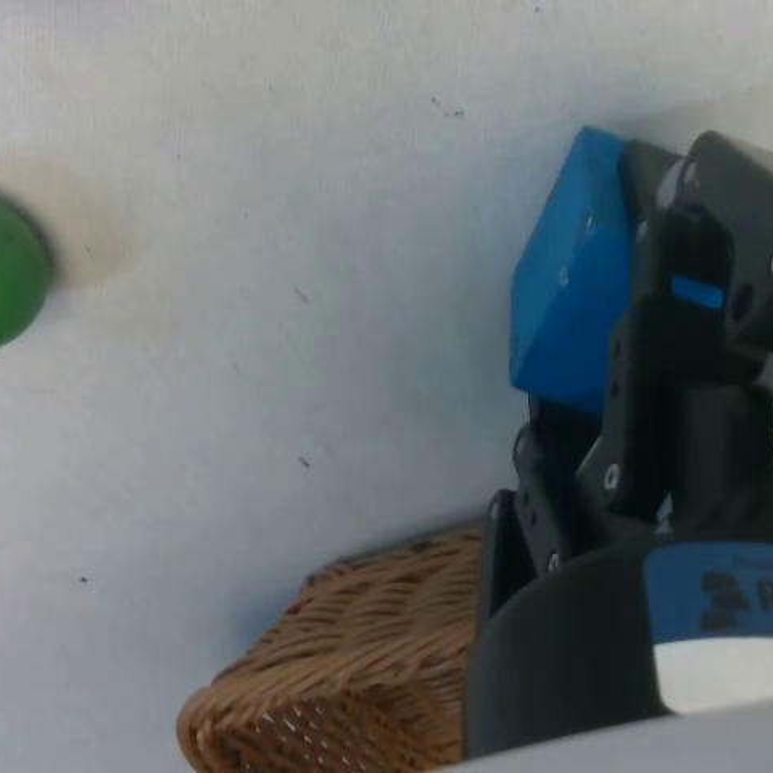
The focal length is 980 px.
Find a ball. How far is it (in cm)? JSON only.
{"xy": [4, 271], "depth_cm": 24.7}
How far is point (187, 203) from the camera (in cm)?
26.4
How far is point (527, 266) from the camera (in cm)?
26.6
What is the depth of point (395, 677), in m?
0.295
